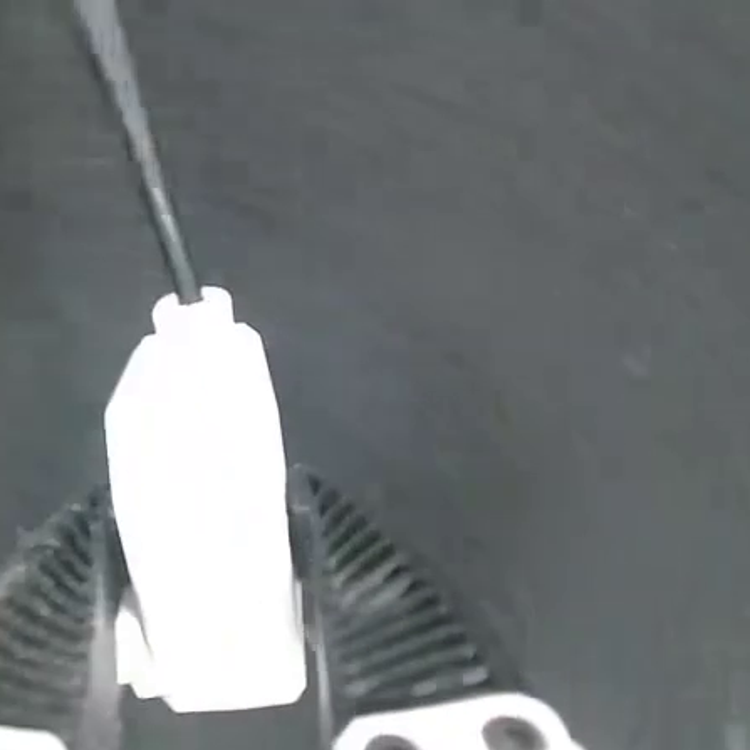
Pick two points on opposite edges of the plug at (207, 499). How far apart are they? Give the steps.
Actual span ≈ 2.5 cm
Endpoints: (113, 504), (284, 495)
Span in the image = √((284 - 113)² + (504 - 495)²) = 171 px
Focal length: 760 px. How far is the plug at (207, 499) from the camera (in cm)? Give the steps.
Depth = focal length · actual span / span in the image = 760 · 2.5 / 171 = 11.1 cm
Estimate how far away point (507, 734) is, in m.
0.078
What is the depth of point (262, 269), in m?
0.145
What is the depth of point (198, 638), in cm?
11.9
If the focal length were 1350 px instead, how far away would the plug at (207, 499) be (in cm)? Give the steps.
Depth = focal length · actual span / span in the image = 1350 · 2.5 / 171 = 19.7 cm
